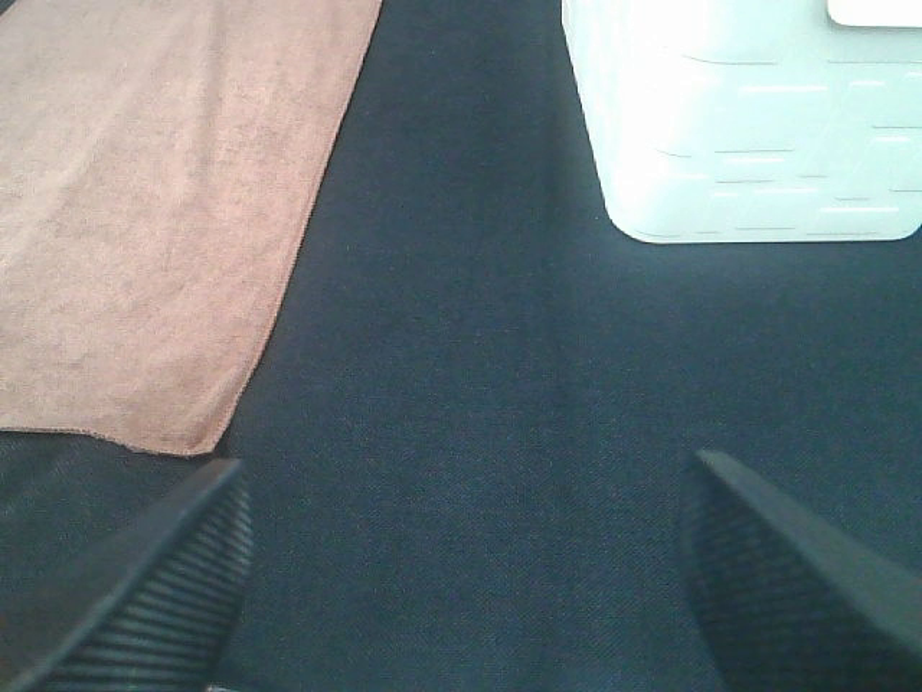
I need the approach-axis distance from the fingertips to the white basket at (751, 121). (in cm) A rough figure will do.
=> approximately 29cm
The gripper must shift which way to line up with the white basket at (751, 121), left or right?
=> right
